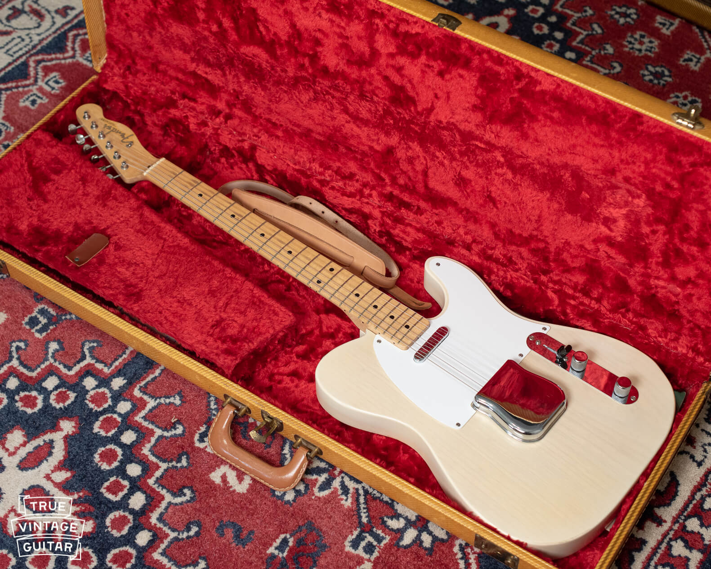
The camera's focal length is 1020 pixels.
The breadth of the tan leather guitar strap at (323, 234) is about 0.06 m.
The real-world width of the chrome bridge cover at (521, 402) is close to 0.08 m.
The 3D distance between the tan leather guitar strap at (323, 234) and the electric guitar at (461, 378) comes to 0.30 m.
